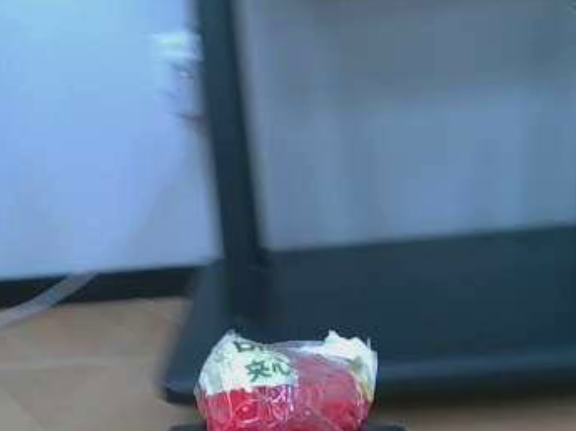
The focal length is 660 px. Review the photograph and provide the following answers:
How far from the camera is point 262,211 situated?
3.587 ft

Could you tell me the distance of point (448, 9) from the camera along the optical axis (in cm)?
100.7

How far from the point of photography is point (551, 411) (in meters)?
0.70

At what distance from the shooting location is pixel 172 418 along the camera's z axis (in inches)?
29.59

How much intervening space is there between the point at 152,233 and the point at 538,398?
0.67m

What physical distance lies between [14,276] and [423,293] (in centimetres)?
74.2

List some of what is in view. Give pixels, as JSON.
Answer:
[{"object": "red-and-white wrapper", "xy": [284, 411]}]

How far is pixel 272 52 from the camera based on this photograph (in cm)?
103.6

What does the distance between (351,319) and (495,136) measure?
44.0 cm

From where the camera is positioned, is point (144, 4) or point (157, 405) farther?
point (144, 4)

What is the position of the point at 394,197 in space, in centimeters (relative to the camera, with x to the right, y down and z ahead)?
(17.2, -2.5, 108.1)

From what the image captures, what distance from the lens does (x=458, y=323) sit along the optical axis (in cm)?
74.1

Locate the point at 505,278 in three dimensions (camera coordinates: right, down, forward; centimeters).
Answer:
(27.9, 8.3, 85.2)

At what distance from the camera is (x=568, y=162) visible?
1053mm

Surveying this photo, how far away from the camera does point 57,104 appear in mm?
1072

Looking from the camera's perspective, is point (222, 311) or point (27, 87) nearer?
point (222, 311)

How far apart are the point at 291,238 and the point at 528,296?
0.42m
